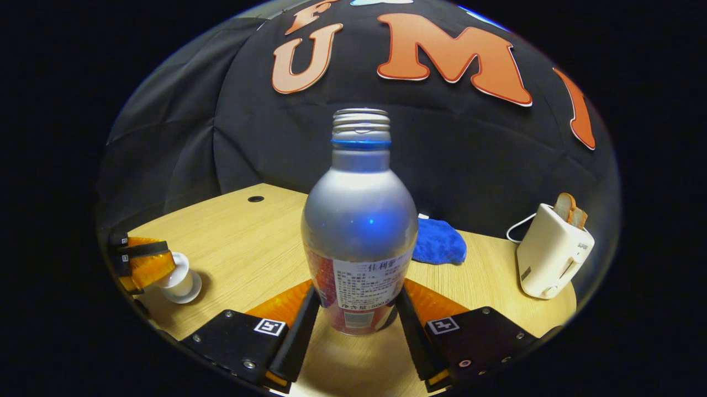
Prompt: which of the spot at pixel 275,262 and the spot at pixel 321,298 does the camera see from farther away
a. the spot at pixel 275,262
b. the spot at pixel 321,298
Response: a. the spot at pixel 275,262

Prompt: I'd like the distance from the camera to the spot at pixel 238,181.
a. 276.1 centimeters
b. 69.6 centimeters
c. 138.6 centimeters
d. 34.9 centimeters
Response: b. 69.6 centimeters

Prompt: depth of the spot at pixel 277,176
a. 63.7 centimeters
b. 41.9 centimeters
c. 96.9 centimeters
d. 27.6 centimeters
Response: a. 63.7 centimeters

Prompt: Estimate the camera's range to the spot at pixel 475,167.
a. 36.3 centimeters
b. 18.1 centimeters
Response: a. 36.3 centimeters

